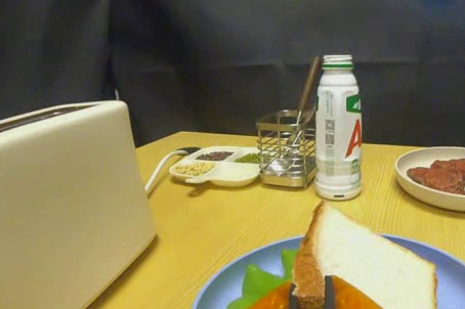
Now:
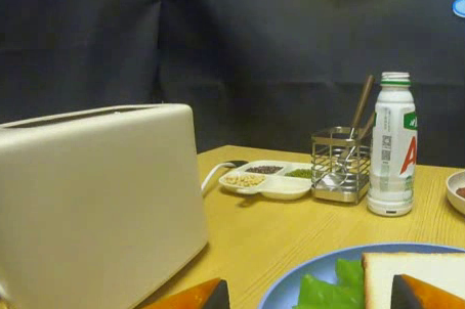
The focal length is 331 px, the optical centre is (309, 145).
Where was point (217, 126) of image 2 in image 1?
[169, 113]
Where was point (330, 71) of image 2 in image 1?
[280, 52]
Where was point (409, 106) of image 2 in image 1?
[352, 89]
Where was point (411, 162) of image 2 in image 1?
[356, 144]
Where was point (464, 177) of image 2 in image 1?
[414, 157]
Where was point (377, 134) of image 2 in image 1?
[320, 118]
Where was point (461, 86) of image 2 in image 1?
[412, 65]
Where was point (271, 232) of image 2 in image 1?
[220, 221]
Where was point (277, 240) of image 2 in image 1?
[224, 230]
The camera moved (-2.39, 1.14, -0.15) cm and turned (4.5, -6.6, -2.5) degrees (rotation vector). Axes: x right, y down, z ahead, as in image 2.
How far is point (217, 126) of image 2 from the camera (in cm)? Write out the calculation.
In image 1: (169, 113)
Lens distortion: too large to triangulate
Depth by eye: about 90.3 cm
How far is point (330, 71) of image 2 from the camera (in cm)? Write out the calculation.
In image 1: (280, 52)
Lens distortion: too large to triangulate
Depth by eye: about 75.7 cm
